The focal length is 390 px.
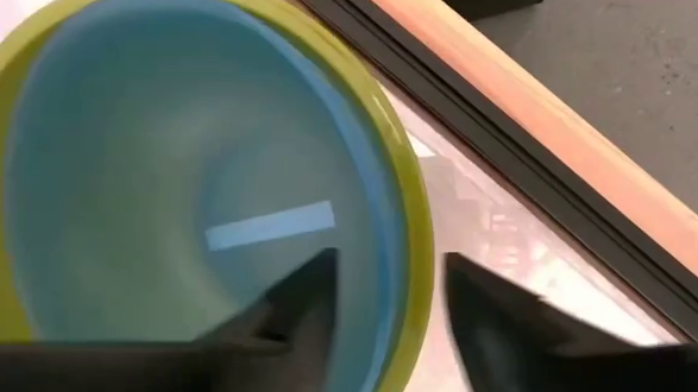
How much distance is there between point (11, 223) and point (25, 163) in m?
0.025

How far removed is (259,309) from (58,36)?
0.401ft

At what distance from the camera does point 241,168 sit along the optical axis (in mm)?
169

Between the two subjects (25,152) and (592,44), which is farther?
(592,44)

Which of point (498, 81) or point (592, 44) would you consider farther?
point (592, 44)

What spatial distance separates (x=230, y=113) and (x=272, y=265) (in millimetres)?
69

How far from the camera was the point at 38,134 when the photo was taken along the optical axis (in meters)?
0.146

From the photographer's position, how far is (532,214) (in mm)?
204

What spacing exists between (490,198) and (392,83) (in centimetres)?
8.4

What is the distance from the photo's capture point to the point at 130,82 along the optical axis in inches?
5.67

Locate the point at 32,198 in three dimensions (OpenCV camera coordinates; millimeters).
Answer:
(-125, 1, 152)

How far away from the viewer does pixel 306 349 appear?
0.221ft

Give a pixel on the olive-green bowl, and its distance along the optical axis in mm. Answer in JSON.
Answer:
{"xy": [415, 240], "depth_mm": 115}

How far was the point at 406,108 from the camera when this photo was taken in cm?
21.9

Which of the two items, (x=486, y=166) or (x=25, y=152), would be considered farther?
(x=486, y=166)

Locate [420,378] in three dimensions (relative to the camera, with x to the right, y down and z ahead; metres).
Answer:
(0.040, 0.102, 0.213)

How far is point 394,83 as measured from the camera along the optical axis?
0.219 metres

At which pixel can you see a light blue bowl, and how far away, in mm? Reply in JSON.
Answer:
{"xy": [186, 187], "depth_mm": 171}

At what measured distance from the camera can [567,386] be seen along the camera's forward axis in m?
0.050
